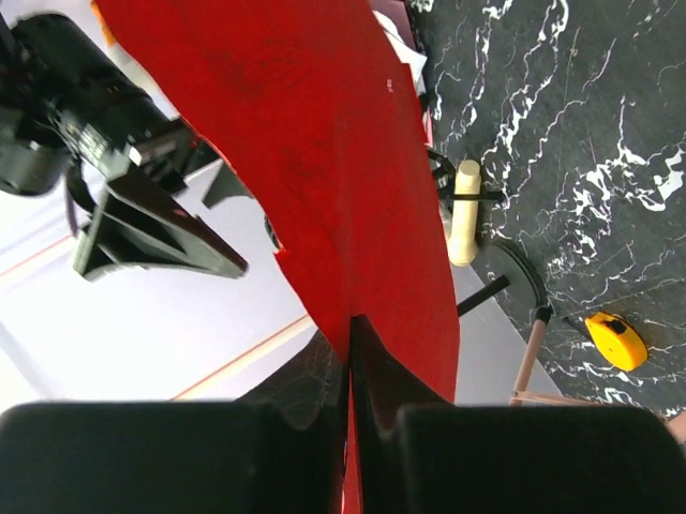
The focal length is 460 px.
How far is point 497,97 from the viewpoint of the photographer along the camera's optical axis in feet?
1.454

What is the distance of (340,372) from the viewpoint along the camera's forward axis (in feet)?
0.301

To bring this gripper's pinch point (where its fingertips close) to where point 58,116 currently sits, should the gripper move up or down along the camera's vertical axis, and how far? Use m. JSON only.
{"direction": "up", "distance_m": 0.105}

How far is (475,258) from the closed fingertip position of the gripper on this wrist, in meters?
0.672

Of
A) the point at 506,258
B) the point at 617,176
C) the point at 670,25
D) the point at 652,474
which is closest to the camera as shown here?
the point at 652,474

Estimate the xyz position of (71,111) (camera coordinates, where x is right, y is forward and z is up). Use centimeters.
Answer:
(-16.5, 28.4, 8.8)

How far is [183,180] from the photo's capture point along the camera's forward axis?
1.039 ft

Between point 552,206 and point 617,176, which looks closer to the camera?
point 617,176

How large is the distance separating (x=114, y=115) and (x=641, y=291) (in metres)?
0.441

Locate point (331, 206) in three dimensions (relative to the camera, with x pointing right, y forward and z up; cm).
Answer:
(-0.3, 12.8, 1.4)

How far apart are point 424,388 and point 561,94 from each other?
357 mm

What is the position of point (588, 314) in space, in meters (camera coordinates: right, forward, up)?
(0.281, 0.518, -0.065)

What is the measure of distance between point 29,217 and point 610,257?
97.3 centimetres

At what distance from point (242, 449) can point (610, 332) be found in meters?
0.512

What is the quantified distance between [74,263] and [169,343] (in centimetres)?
61.6

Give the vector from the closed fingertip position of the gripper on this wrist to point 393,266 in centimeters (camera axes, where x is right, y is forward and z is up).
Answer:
(1.5, 0.5, 1.6)

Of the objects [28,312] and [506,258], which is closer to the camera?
[506,258]

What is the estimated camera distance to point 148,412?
0.034 meters

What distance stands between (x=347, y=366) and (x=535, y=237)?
1.621 feet

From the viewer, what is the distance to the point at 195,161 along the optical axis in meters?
0.310

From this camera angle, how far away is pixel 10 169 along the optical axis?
31.6cm

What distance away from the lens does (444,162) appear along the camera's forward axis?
610 millimetres

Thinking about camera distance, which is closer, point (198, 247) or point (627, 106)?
point (198, 247)

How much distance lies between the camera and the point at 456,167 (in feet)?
2.087

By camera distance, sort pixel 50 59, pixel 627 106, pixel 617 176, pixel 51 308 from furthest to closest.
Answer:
pixel 51 308 → pixel 617 176 → pixel 627 106 → pixel 50 59

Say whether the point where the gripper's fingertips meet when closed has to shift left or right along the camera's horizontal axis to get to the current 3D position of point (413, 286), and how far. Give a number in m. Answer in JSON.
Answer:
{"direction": "right", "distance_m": 0.023}

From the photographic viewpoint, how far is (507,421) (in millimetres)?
33
